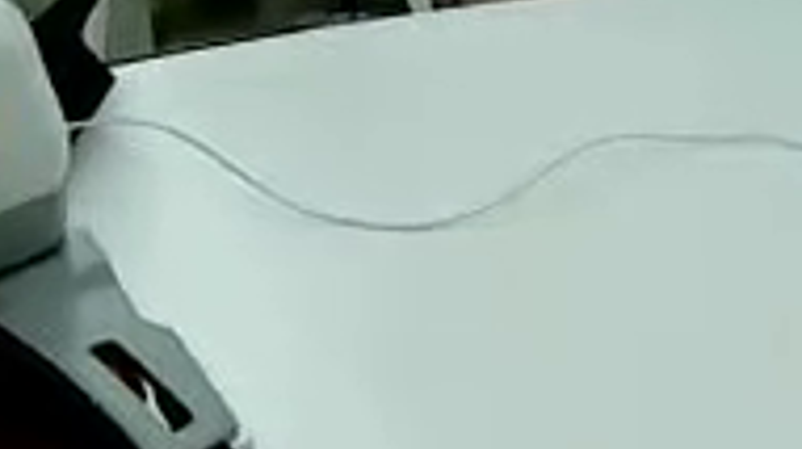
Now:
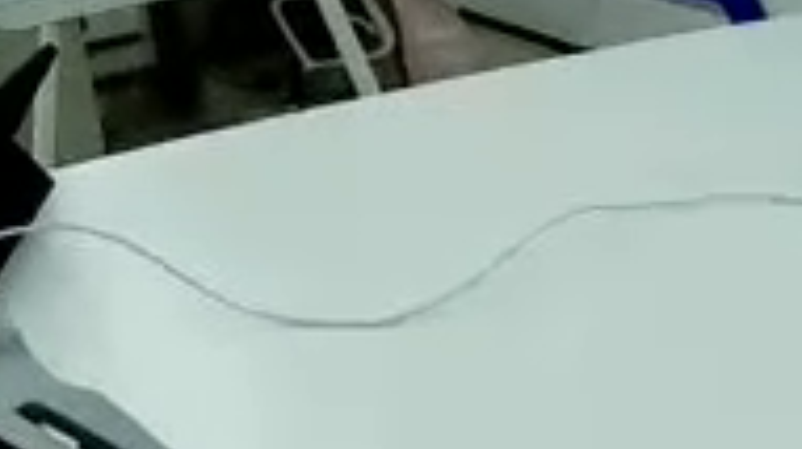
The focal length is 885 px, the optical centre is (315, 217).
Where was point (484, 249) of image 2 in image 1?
[522, 168]
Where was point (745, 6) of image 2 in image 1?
out of view
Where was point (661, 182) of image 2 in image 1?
[694, 119]
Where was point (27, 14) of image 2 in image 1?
out of view
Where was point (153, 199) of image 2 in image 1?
[210, 99]
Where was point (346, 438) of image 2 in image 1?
[383, 331]
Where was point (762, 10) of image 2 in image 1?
out of view
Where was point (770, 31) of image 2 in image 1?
out of view
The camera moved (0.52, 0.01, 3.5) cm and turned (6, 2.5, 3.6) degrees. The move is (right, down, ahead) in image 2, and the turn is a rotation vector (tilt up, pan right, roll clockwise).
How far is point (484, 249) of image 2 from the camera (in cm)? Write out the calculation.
Match in image 1: (522, 168)
Lens distortion: small
Without the rotation = (522, 168) rotated by (-6, -2.5, -3.6) degrees = (481, 249)
Shift in x = 481 - 484 = -3 px, too small to triangulate
Depth ≈ 52.9 cm
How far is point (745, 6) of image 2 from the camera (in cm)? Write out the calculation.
Match in image 1: out of view, so can't triangulate
Depth ≈ 259.2 cm
